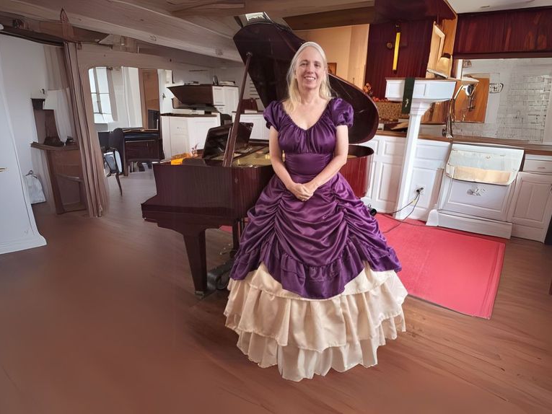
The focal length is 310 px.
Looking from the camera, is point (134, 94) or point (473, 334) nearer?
point (473, 334)

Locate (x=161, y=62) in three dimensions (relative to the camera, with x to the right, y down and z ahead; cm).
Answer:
(-149, -192, 431)

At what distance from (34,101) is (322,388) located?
4053 mm

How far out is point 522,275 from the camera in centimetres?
244

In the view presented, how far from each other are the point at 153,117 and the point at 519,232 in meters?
4.95

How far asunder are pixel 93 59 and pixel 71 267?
2.18 m

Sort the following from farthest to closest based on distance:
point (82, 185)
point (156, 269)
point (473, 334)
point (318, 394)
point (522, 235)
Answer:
point (82, 185) > point (522, 235) > point (156, 269) > point (473, 334) > point (318, 394)

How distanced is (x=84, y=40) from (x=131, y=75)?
89 centimetres

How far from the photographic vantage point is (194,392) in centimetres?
151

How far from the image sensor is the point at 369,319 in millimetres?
1460

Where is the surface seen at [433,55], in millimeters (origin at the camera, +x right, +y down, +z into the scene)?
(1819, -1740, 3410)

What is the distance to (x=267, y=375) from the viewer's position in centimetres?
158

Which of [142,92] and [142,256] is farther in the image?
[142,92]

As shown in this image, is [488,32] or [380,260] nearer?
[380,260]

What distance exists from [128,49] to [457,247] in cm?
422

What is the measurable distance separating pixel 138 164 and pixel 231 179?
15.5 ft

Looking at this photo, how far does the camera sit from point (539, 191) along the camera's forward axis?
2977 mm

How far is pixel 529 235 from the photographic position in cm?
313

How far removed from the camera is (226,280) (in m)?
2.42

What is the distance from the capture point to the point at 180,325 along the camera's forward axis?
199cm

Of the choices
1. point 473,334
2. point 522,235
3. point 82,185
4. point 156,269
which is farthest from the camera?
point 82,185

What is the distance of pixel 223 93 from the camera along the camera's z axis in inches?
206

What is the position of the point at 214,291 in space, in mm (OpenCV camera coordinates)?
(-432, 618, 2325)
